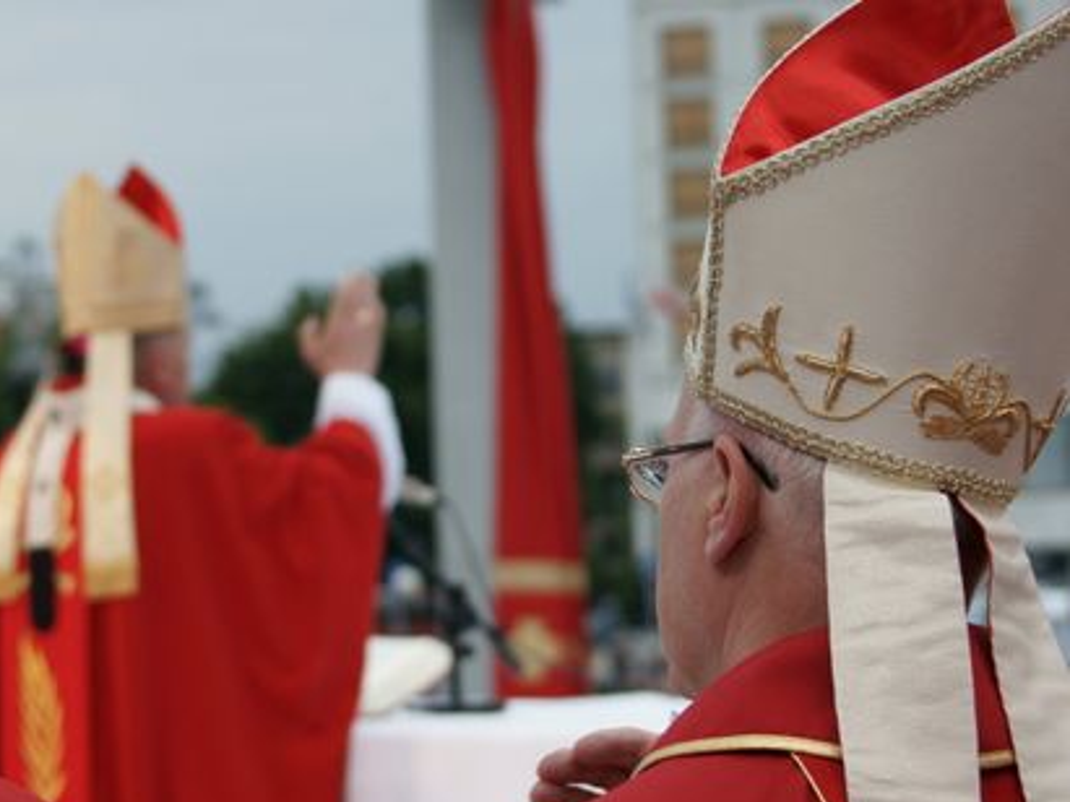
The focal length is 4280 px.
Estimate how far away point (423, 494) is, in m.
9.77
